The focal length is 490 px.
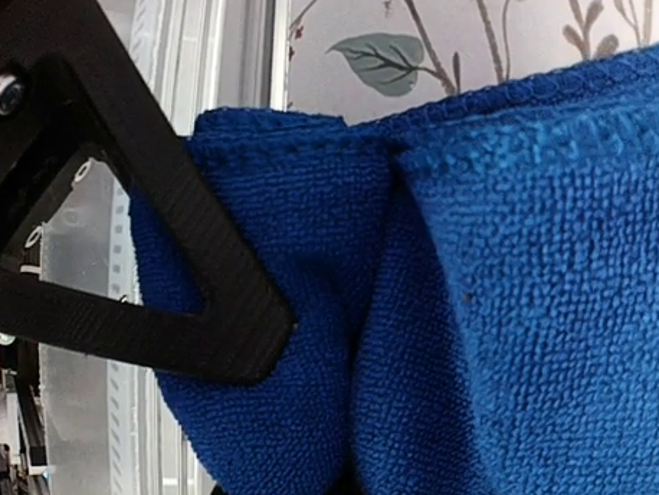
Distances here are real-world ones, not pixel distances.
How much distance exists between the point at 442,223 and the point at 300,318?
2.8 centimetres

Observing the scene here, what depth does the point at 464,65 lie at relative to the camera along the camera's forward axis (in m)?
0.090

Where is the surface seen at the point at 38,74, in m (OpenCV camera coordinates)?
(-0.046, -0.028, 0.066)

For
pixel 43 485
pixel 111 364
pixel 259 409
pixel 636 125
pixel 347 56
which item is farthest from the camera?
pixel 43 485

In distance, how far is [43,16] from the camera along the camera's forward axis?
0.206 feet

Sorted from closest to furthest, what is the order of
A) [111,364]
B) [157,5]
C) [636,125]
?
[636,125] → [157,5] → [111,364]

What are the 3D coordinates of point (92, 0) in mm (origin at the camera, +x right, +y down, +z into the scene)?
(-38, -41, 67)

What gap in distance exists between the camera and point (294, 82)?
0.134 m

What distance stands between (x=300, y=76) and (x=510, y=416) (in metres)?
0.104

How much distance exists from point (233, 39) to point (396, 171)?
12.4 centimetres

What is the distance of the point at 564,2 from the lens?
0.072 metres

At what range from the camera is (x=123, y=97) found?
71 mm

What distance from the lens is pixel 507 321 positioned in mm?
68

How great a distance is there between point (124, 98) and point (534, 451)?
0.083 metres

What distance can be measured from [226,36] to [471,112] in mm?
128

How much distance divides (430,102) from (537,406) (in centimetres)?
5.6

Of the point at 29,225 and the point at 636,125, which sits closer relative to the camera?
the point at 636,125

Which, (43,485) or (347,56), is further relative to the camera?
(43,485)

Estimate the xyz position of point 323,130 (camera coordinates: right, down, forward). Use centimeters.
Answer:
(-0.1, -2.0, 8.1)

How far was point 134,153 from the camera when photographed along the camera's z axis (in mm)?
72

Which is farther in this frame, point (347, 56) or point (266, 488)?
point (347, 56)

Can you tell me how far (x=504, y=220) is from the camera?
68mm

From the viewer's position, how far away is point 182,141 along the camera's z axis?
3.00 inches
